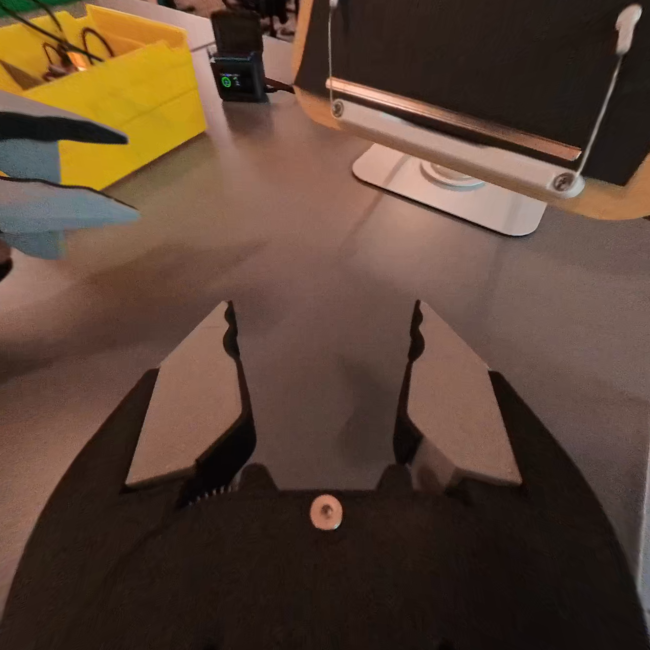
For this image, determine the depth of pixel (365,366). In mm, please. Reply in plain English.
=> Depth: 222 millimetres.
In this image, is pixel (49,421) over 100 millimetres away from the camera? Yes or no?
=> yes
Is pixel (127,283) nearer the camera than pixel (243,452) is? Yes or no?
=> no
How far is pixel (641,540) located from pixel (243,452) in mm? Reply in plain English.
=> About 248 millimetres apart.
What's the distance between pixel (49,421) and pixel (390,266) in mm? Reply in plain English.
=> My estimate is 309 millimetres.
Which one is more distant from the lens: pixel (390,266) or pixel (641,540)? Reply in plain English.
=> Pixel (390,266) is the farther one.
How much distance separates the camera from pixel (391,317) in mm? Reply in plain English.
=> Its depth is about 244 millimetres.
